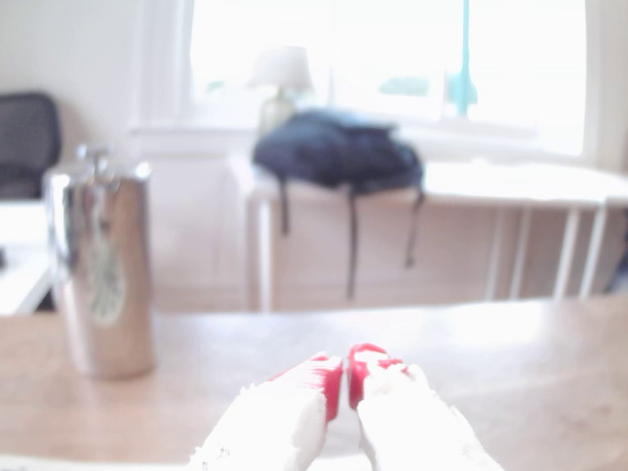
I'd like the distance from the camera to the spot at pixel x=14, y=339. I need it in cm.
48.8 cm
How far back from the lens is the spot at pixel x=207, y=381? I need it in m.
0.468 m
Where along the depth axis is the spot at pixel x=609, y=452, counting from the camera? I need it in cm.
37.0 cm
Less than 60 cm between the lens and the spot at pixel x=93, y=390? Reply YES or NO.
YES
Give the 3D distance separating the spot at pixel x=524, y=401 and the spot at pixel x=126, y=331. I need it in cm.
35.9 cm
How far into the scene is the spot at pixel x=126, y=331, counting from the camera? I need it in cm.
43.4 cm
